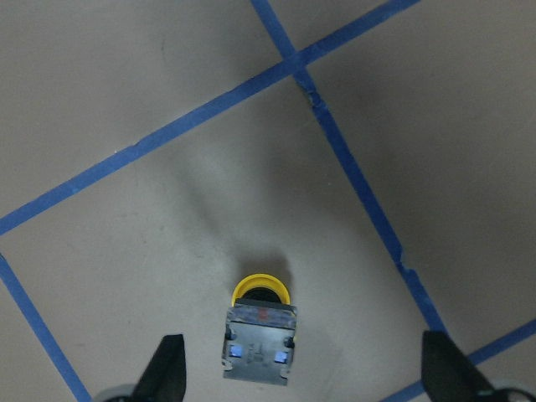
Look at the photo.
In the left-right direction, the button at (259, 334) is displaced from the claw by 2 centimetres to the left.
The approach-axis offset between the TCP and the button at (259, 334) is 3 centimetres.
